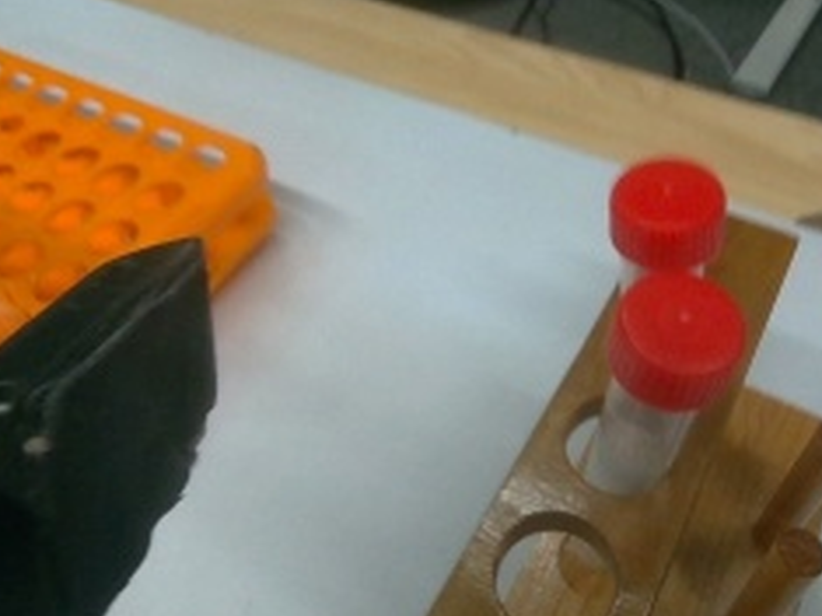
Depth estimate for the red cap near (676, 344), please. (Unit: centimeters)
11.8cm

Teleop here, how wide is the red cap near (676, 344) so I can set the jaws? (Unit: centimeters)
1.9cm

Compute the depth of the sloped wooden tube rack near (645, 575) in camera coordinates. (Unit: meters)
0.138m

